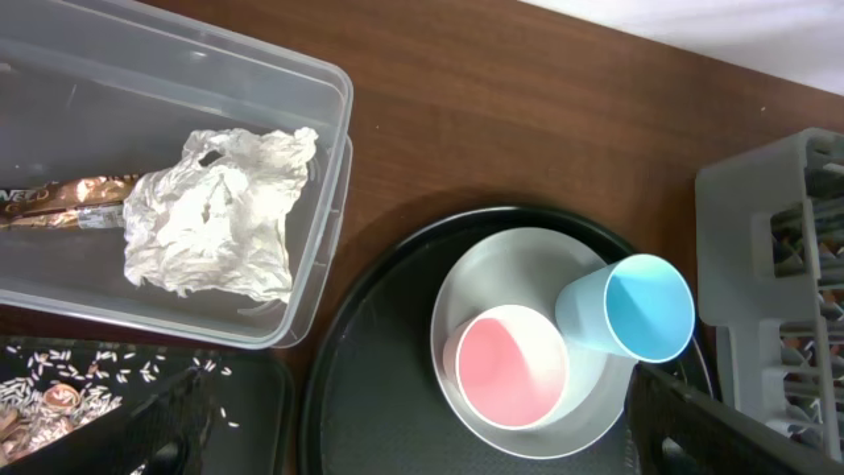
Operator: Check which is nearer my gripper tips — the gold-brown wrapper seen at (x=60, y=199) or the crumpled white napkin seen at (x=216, y=217).
Robot: the crumpled white napkin
